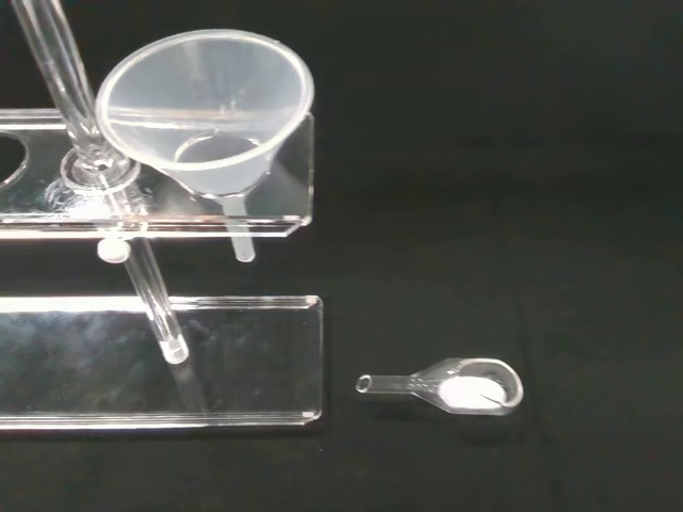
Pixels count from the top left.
The funnel at pixel (208, 106) or point (597, 17): which one is nearer the camera?
funnel at pixel (208, 106)
How far back from the lens is point (330, 329)? Report lengths in centimeters. A rough figure will do. Just the number.
47
Work out how far point (305, 365) is from the camera's viewpoint. Report lengths in centimeters. A rough figure will do. Just the number.
45
how far away is point (596, 481) from the camera in this shot
Report lengths in centimeters. A rough figure will do. Just the number.
40
How far is point (16, 374) from where the picture was taken? Report lengths in centimeters. A rough figure will do. Just the number.
44
Camera distance of point (495, 482)? Report lengths in centimeters. A rough figure will do. Just the number.
40
